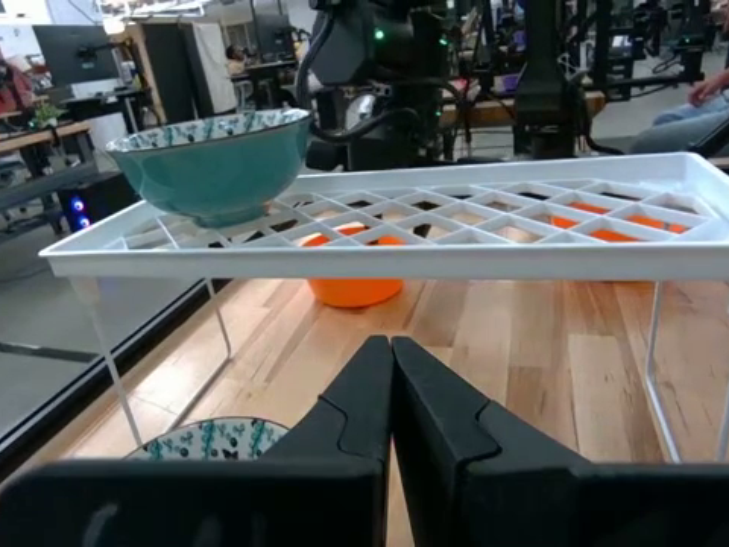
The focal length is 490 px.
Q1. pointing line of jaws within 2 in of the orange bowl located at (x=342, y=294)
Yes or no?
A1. No

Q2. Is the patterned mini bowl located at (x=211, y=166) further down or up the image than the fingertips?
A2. Up

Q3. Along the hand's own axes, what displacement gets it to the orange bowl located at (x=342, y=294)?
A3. Left by 0.8 in; down by 4.6 in; forward by 13.0 in

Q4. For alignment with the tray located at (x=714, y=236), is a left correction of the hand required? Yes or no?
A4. No

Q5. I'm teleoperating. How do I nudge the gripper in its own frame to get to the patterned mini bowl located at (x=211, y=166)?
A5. Left by 3.3 in; up by 0.9 in; forward by 6.5 in

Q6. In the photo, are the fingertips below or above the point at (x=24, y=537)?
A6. Above

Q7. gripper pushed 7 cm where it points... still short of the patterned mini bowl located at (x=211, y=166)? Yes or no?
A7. Yes

